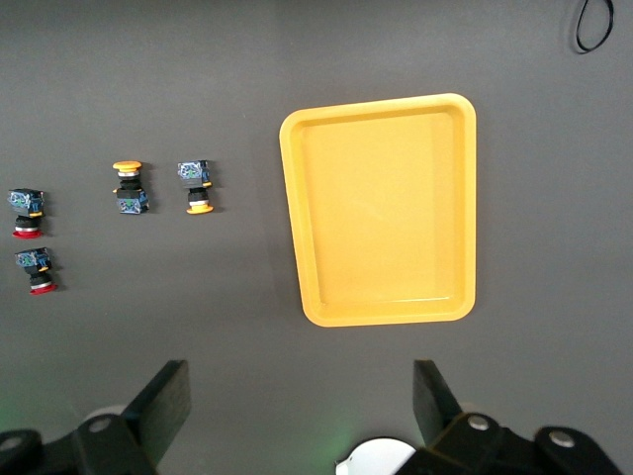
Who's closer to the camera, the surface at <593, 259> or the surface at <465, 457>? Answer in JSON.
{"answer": "surface at <465, 457>"}
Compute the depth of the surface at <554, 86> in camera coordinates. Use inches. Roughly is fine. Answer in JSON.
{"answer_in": 20}
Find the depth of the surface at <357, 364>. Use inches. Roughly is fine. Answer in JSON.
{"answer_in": 26}
